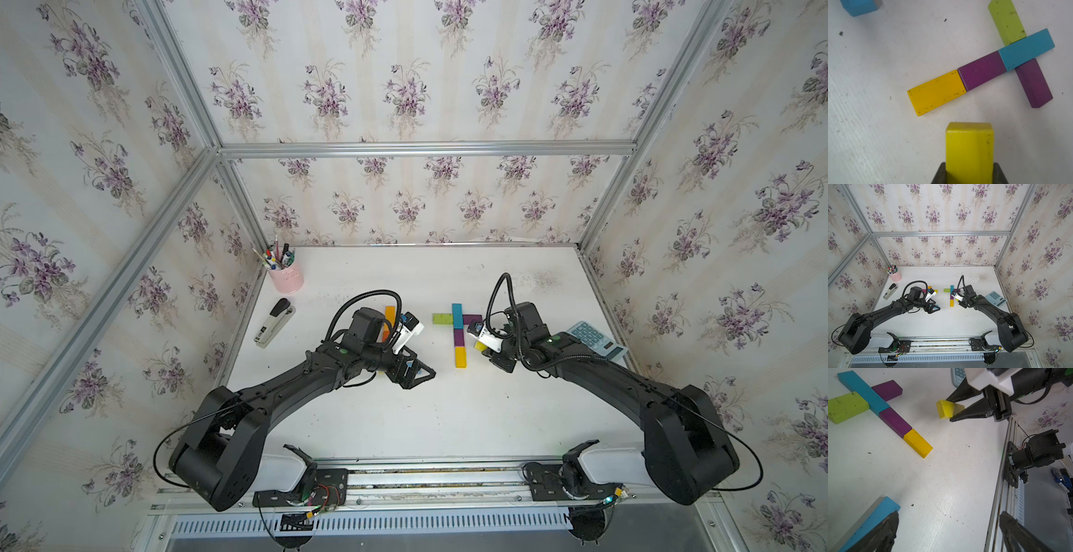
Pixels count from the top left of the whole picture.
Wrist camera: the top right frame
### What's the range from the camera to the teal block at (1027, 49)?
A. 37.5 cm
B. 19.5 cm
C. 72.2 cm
B

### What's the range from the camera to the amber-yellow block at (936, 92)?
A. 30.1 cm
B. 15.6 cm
B

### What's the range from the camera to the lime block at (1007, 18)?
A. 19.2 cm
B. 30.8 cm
A

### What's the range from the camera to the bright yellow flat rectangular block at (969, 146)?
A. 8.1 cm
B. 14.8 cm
A

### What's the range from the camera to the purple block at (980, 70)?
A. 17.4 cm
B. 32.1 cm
A

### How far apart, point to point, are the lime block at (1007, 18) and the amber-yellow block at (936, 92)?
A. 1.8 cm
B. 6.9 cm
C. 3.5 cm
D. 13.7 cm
D

